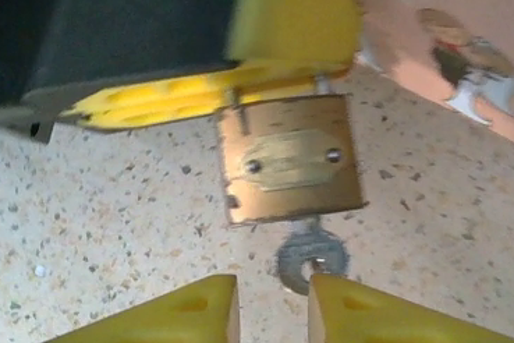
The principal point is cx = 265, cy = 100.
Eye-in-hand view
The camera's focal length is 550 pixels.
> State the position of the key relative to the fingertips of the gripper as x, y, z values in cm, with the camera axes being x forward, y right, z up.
(2.7, 0.8, 0.1)
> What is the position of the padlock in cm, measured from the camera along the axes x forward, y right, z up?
(11.8, 0.5, -1.2)
